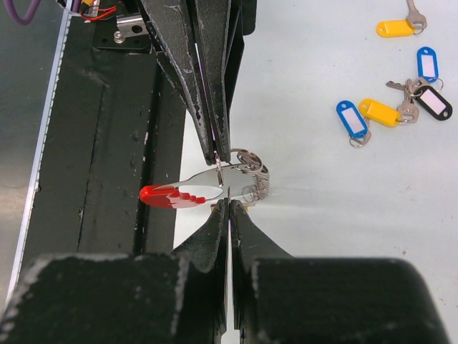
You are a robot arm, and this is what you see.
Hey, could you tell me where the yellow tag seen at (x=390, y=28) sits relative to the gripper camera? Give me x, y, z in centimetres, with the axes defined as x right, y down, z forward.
(19.6, -17.9, 34.2)
